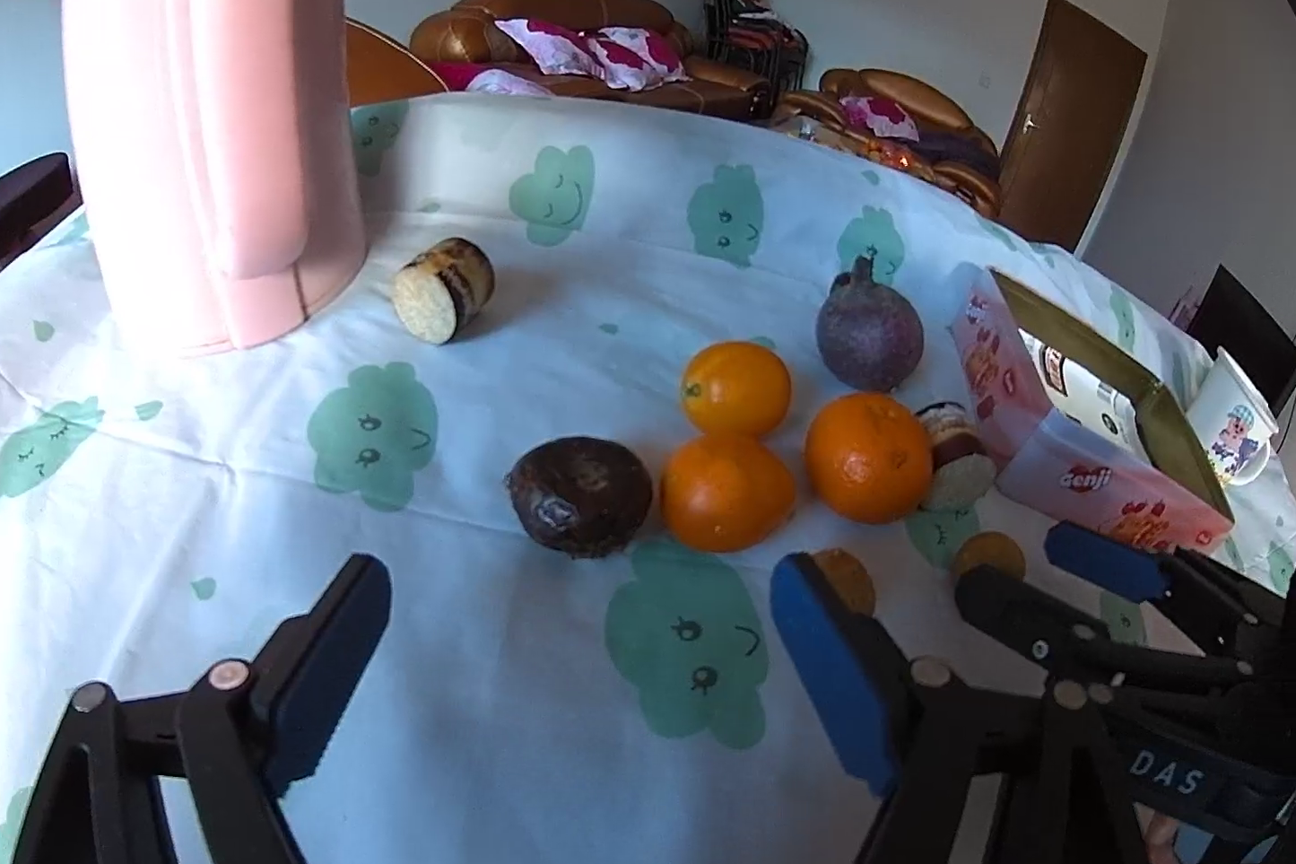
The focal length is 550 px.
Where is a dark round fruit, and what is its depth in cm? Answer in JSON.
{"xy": [579, 496], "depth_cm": 13.7}
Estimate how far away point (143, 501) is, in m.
0.136
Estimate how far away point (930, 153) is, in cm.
259.8
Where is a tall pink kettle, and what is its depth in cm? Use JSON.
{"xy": [213, 96], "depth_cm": 9.7}
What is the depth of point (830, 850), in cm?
9.3
